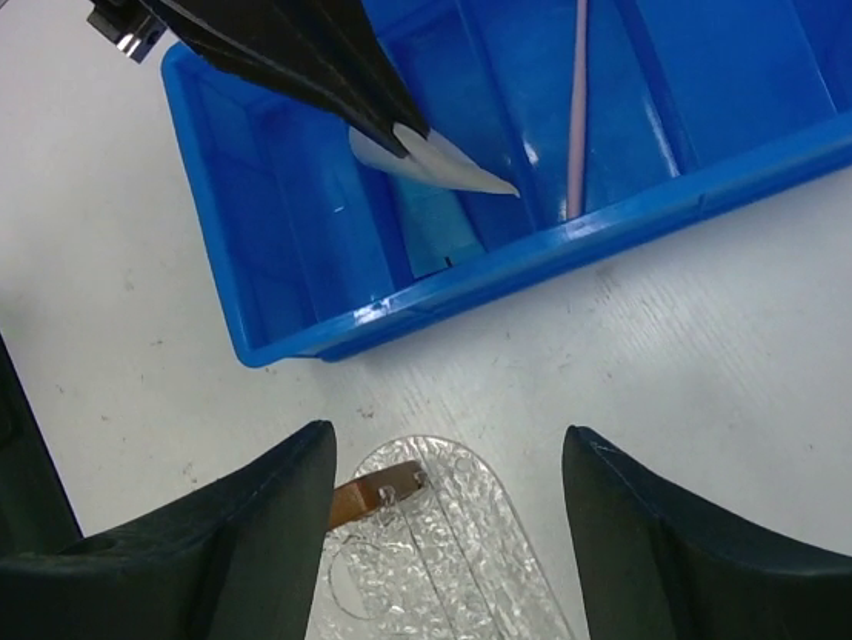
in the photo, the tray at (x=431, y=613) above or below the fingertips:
below
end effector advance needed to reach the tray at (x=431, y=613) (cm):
4.4
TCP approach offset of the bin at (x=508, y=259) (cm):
13.8
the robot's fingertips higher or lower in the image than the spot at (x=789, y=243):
lower
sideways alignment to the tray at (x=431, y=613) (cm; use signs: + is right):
-1.4
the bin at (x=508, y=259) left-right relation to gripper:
right
